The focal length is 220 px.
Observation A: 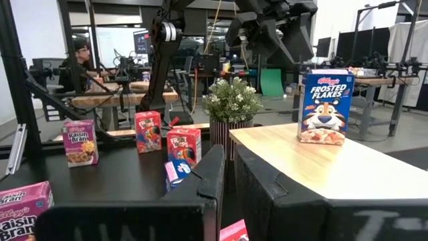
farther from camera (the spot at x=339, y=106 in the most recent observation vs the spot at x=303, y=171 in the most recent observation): The spot at x=339, y=106 in the most recent observation
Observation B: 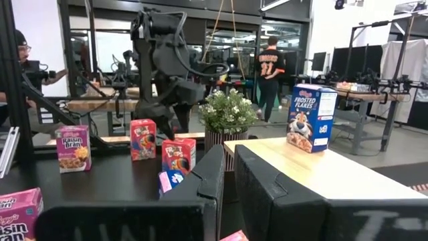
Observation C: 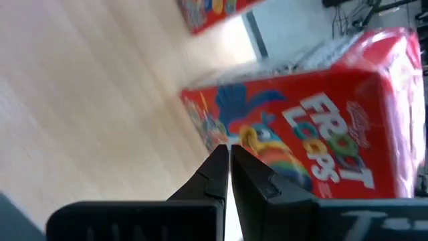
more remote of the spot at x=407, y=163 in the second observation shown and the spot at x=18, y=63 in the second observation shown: The spot at x=407, y=163 in the second observation shown
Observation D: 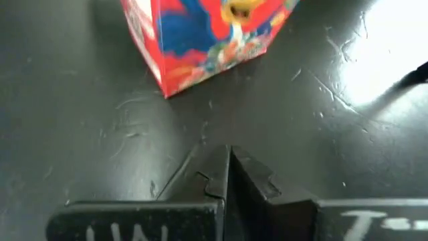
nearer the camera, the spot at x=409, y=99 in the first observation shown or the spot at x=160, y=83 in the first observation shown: The spot at x=160, y=83 in the first observation shown
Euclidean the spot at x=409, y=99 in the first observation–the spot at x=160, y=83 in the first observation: 565.2 centimetres
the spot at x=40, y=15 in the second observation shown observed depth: 361.3 centimetres
